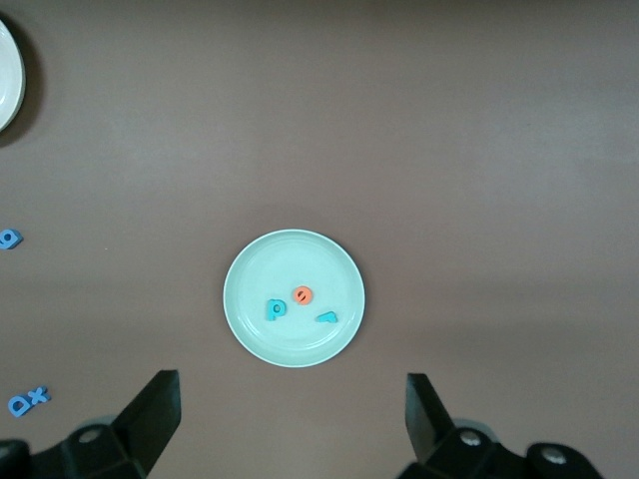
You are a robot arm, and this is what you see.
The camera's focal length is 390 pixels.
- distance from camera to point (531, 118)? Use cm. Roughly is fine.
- 53 cm
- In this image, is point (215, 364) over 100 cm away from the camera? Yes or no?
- no
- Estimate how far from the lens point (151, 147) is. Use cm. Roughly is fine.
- 55 cm
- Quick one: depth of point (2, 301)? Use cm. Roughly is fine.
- 58 cm
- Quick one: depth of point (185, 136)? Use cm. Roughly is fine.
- 55 cm
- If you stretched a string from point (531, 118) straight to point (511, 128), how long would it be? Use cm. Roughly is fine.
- 3 cm
